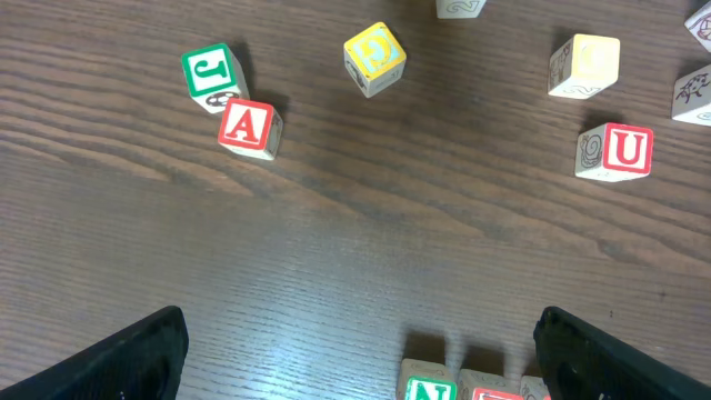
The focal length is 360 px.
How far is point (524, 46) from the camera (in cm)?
25.9
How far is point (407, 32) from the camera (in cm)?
26.0
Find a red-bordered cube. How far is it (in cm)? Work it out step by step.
Location: (252, 123)
Opposite edges: (245, 154), (257, 102)
Apparent span = sqrt((257 - 245)^2 + (154 - 102)^2) = 53 px
Physical span ≈ 3.3 cm
Depth = focal length * physical span / apparent span = 360 * 3.3 / 53 = 22.4 cm
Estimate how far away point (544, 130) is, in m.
0.254
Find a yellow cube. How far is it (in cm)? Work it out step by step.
Location: (586, 60)
Opposite edges: (582, 97), (586, 35)
Apparent span = sqrt((586 - 582)^2 + (97 - 35)^2) = 62 px
Physical span ≈ 4.0 cm
Depth = focal length * physical span / apparent span = 360 * 4.0 / 62 = 23.2 cm
